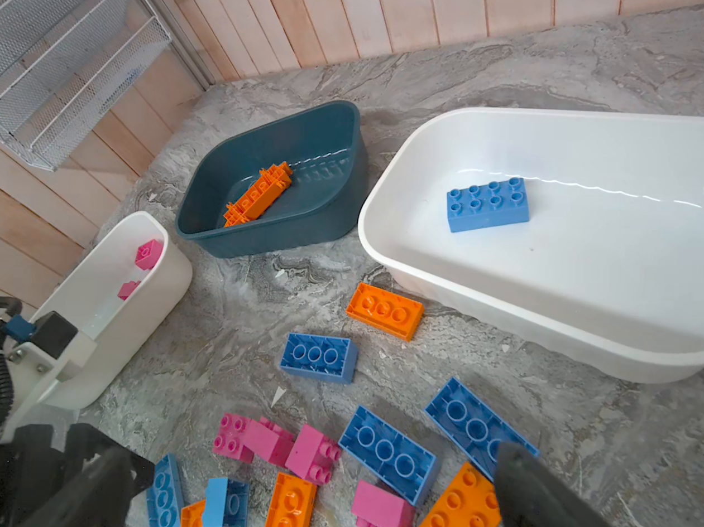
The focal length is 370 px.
Q: Using pixel coordinates with the origin at the top-left corner, does the small blue brick at (x=463, y=417) have a larger x value than the pink brick at (x=314, y=454)? Return JSON.
A: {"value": "yes"}
Q: If the small blue brick at (x=463, y=417) tows the pink brick at (x=314, y=454) behind it, which way is the pair heading in the image, left or right? Return JSON.
A: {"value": "right"}
